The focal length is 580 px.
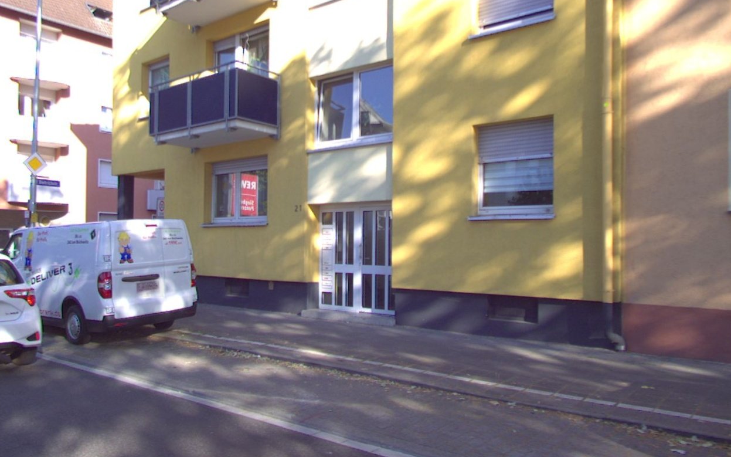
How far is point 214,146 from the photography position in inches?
514

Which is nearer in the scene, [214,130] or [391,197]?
[391,197]

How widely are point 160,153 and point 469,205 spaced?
27.8ft

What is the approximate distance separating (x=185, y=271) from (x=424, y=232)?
399 cm

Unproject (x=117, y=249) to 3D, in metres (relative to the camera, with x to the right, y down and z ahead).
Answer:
(-3.67, 0.30, 8.31)

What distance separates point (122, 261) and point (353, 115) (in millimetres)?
6213

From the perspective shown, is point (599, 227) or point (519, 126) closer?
point (599, 227)

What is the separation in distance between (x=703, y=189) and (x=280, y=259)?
23.7 ft

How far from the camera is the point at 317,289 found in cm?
1171

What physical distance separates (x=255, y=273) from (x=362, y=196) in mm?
3077

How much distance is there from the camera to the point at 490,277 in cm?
915

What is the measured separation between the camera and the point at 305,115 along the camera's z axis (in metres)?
11.5

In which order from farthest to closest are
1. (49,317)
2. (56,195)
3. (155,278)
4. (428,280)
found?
(56,195)
(428,280)
(155,278)
(49,317)

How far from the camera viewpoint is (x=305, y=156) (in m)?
11.5

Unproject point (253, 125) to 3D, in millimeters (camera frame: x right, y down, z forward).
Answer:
(-2206, -1972, 11337)

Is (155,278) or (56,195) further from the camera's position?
(56,195)

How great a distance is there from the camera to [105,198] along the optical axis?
28.8 meters

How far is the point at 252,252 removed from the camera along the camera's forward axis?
40.1ft

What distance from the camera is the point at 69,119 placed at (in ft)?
89.6

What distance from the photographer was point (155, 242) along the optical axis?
8834 mm

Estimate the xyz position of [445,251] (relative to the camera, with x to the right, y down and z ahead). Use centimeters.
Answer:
(126, 36, 961)

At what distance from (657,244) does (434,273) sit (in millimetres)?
3186

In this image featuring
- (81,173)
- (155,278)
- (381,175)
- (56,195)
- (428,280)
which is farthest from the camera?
(81,173)
